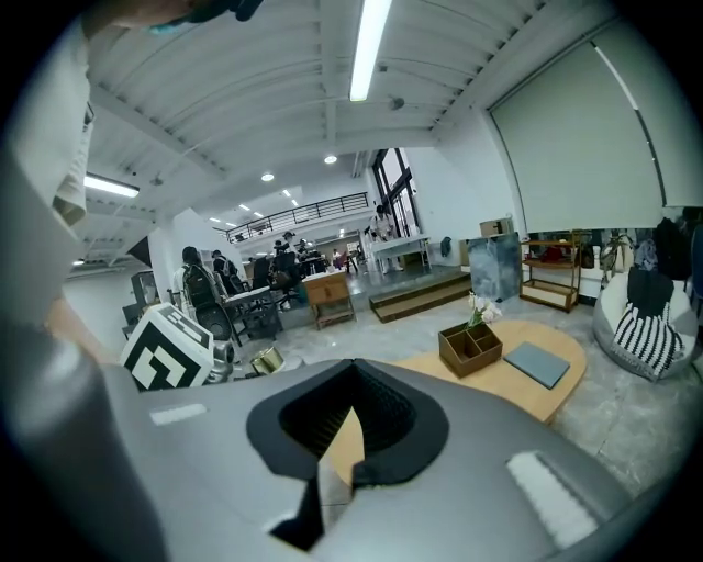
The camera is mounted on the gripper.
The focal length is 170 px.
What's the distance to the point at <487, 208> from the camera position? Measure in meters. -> It's roughly 1.849 m from the lens.
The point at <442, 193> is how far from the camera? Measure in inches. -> 105.4 in or so.
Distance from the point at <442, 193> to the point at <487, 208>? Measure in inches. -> About 41.1 in.
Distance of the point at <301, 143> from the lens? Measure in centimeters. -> The point at <301, 143> sits about 205.2 cm away.
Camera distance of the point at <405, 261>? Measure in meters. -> Roughly 4.047 m from the viewpoint.
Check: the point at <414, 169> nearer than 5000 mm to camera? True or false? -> True
